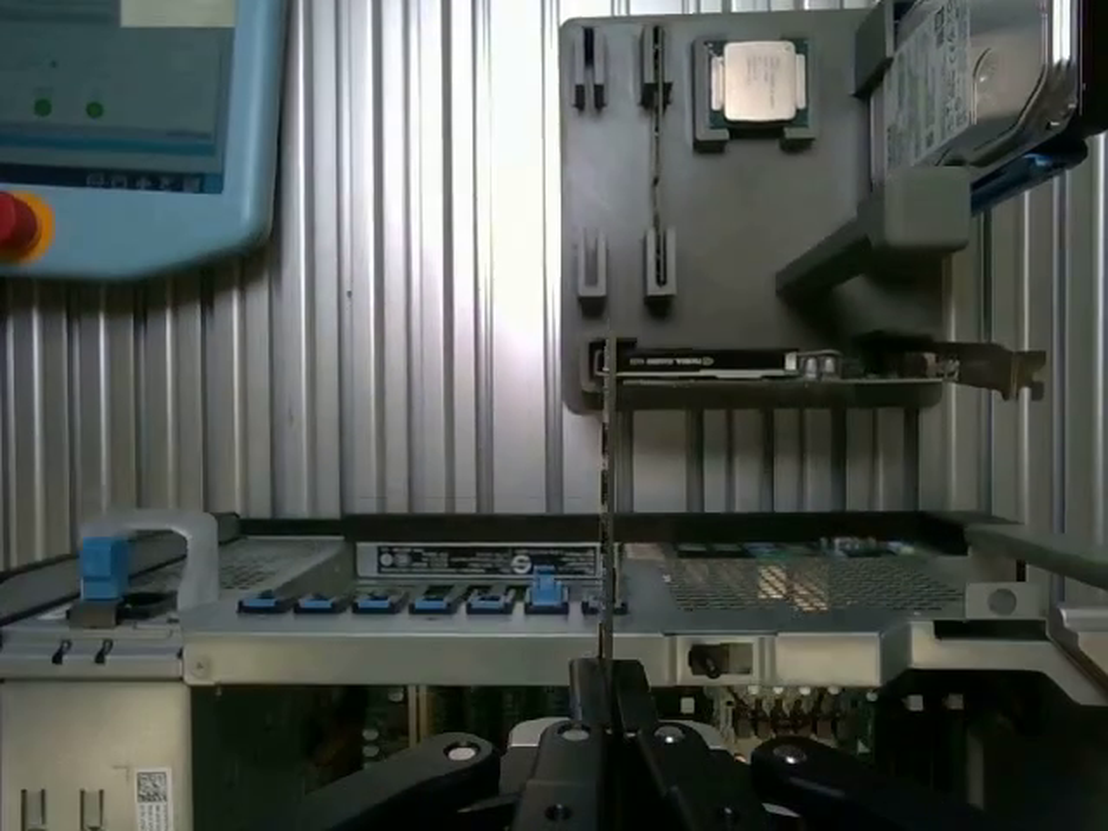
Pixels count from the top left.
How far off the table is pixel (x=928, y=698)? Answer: 3.2 cm
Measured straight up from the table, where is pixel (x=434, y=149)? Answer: 0.0 cm
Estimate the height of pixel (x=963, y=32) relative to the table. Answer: 10.4 cm
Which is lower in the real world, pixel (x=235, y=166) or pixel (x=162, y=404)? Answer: Pixel (x=162, y=404)
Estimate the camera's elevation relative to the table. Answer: 38.5 cm
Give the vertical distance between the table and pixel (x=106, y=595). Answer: 16.0 cm
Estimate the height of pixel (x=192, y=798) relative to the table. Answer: 16.4 cm
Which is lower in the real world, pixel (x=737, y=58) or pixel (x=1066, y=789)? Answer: Pixel (x=737, y=58)
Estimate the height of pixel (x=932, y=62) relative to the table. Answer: 8.0 cm
